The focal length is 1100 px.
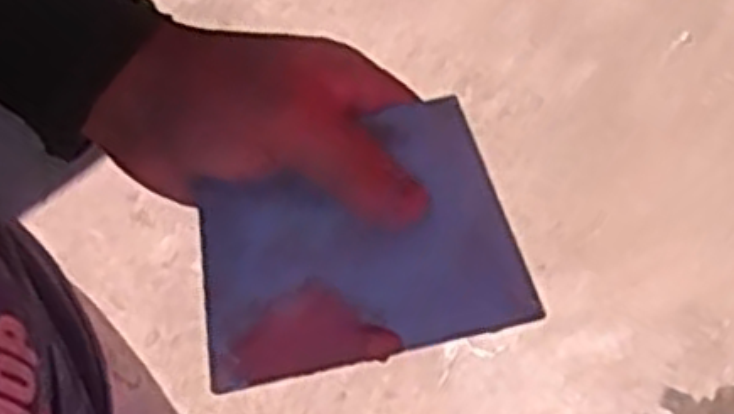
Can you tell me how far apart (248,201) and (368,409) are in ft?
3.090

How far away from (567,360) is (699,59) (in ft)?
1.553

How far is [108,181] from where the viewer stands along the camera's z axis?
1.456 m

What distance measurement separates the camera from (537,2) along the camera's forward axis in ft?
5.015

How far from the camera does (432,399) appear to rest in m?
1.317

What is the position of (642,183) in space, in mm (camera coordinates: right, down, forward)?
(353, -31, 1428)

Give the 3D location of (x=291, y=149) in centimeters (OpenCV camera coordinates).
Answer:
(-2.7, -2.0, 38.3)

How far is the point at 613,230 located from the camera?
1.396 meters

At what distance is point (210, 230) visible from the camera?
0.409 meters

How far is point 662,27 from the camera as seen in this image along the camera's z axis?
1.521 meters

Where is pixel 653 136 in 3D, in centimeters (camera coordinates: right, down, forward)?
(37.7, -9.4, 146.0)

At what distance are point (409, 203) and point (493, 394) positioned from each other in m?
0.960

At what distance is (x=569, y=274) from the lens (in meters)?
1.362

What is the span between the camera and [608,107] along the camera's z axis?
1467 mm

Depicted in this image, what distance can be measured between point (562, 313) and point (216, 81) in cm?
101.5

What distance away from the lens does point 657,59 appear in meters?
1.493

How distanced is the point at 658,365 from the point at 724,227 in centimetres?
21.5

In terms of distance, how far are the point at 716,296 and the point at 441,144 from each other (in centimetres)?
104.5
